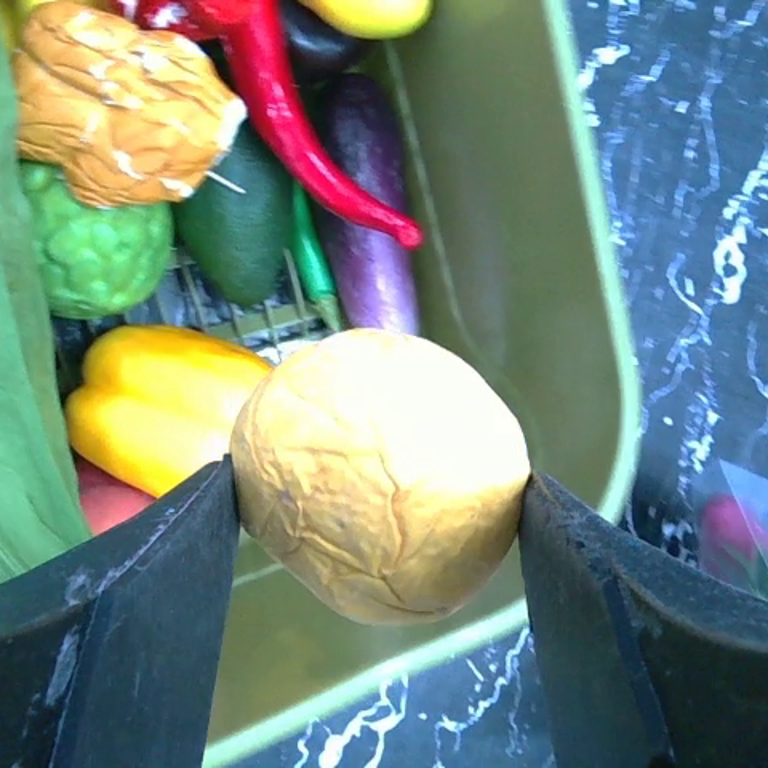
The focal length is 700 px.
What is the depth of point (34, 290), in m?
0.23
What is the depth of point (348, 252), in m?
0.32
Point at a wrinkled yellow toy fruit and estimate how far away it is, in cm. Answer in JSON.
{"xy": [378, 447], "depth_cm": 12.0}
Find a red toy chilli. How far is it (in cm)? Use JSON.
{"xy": [279, 104], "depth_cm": 25.8}
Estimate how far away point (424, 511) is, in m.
0.12
